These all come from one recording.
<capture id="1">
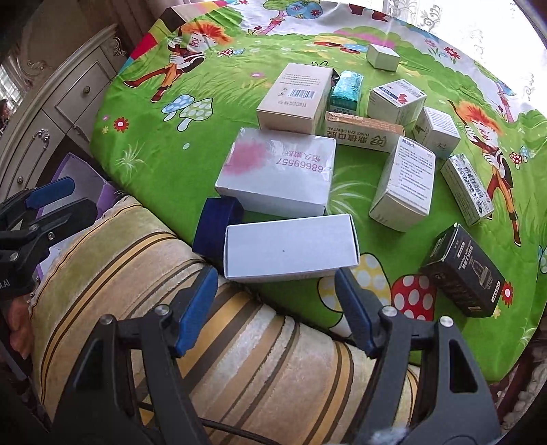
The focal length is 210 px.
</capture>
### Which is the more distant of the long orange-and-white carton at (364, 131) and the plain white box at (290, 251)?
long orange-and-white carton

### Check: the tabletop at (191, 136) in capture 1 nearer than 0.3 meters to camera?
yes

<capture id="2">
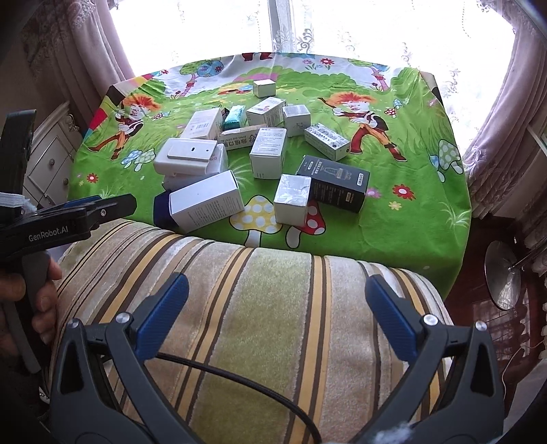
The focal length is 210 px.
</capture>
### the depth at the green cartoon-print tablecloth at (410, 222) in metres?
0.229

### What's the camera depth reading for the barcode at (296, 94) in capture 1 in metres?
0.169

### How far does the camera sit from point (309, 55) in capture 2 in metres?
0.538

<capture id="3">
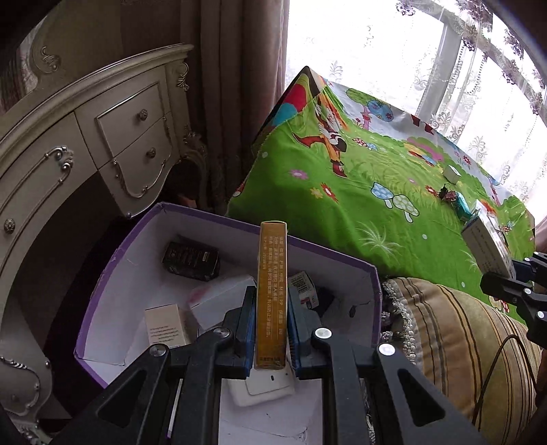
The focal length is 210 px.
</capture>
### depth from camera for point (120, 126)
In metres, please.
0.320

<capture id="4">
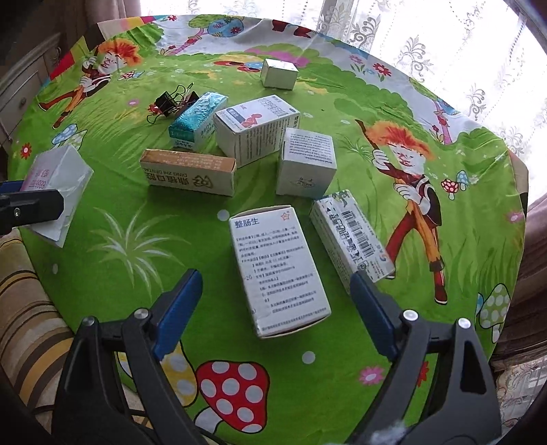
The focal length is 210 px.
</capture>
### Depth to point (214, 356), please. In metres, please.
0.108

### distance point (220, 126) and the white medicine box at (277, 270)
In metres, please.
0.124

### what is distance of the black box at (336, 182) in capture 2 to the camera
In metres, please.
0.225

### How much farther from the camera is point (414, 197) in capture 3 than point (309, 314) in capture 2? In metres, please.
0.202

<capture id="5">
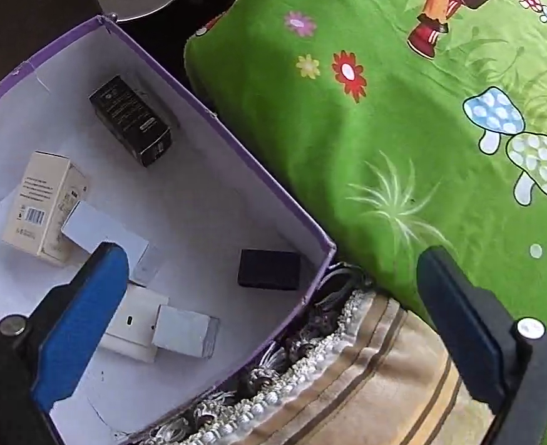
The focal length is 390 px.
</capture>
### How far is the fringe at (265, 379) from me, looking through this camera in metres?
0.193

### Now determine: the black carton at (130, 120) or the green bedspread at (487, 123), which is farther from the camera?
black carton

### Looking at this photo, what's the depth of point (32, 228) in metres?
0.300

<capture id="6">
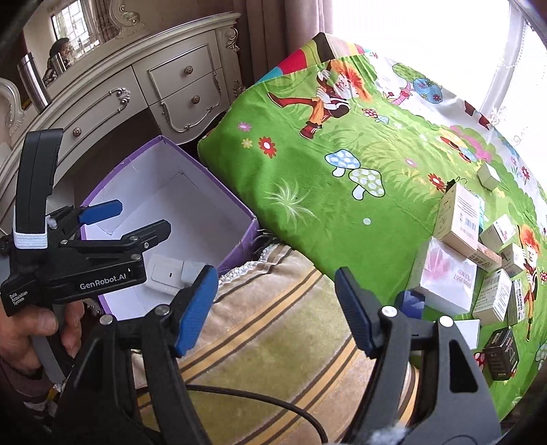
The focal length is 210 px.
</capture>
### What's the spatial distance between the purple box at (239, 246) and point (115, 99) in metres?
0.551

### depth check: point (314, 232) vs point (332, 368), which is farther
point (314, 232)

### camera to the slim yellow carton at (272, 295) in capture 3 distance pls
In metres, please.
0.102

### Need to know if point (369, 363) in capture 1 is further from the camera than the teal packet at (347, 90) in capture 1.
no

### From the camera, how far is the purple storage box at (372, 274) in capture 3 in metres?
0.227

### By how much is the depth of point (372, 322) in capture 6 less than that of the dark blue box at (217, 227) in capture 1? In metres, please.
0.088

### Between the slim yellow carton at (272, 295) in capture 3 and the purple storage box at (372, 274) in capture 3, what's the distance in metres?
0.174

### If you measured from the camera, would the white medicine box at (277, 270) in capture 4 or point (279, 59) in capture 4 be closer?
white medicine box at (277, 270) in capture 4

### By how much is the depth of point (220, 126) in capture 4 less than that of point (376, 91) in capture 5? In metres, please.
0.091

